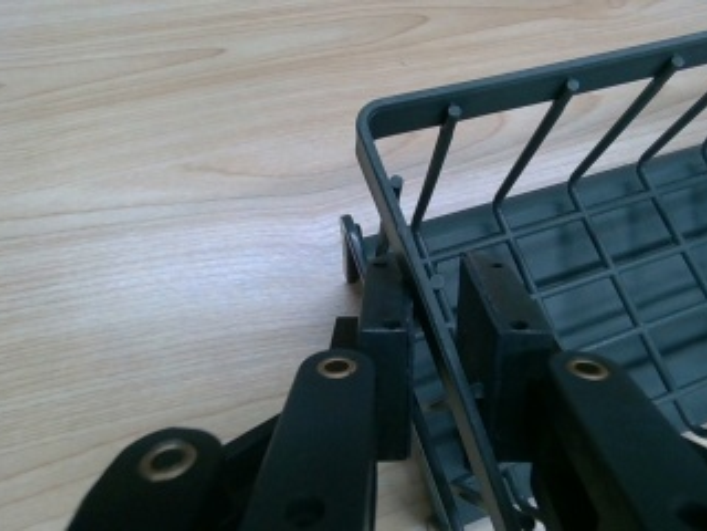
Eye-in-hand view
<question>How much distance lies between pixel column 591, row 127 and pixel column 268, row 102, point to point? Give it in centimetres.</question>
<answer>Best guess: 14.9 cm.</answer>
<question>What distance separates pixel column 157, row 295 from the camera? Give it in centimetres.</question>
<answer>Somewhere near 18.4 cm.</answer>
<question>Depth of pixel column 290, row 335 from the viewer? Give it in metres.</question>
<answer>The camera is 0.181 m from pixel column 290, row 335.</answer>
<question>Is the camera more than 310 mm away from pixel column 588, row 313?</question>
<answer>No.</answer>
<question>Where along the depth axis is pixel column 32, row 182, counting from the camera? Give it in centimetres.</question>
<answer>It's about 19.8 cm away.</answer>
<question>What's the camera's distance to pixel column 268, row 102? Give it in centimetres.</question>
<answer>21.6 cm from the camera.</answer>
